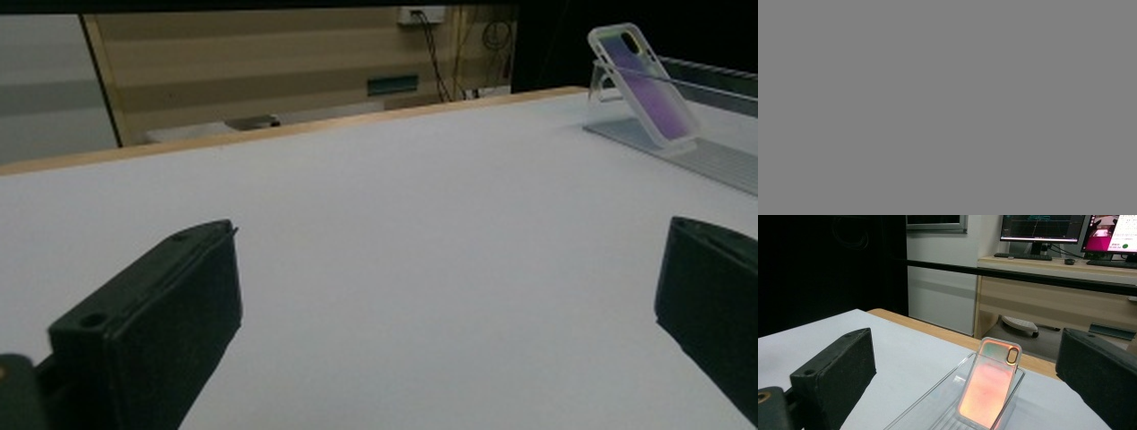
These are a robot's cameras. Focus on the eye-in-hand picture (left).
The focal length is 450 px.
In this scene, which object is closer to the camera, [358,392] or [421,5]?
[358,392]

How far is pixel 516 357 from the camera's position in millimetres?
200

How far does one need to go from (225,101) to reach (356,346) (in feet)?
4.450

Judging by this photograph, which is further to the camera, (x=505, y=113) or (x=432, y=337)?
(x=505, y=113)

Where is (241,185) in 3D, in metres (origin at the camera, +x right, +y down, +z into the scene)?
(-0.108, -0.024, 0.356)

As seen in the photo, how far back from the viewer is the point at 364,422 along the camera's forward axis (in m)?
0.172

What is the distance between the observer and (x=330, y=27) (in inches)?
56.84

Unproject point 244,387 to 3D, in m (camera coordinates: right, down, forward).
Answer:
(-0.056, 0.072, 0.187)

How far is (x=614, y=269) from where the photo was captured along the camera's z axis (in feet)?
0.842

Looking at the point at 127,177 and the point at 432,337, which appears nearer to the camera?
the point at 432,337

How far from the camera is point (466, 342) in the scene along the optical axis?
0.681 ft

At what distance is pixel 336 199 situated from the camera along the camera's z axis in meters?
0.336

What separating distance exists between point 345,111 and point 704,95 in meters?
1.336

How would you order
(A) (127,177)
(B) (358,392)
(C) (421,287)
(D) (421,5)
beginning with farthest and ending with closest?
1. (D) (421,5)
2. (A) (127,177)
3. (C) (421,287)
4. (B) (358,392)

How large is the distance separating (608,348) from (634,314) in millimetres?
33

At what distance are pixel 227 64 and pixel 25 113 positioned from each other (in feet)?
1.719

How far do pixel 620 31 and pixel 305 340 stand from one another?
0.472 metres

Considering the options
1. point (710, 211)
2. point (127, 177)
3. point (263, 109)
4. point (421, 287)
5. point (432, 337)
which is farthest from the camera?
point (263, 109)

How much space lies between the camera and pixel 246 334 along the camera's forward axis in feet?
0.701

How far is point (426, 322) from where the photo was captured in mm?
221

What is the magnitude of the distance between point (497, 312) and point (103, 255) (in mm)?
232

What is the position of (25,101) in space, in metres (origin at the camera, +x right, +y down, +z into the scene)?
(-0.899, -0.289, 1.164)

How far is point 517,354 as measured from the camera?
20.0 cm
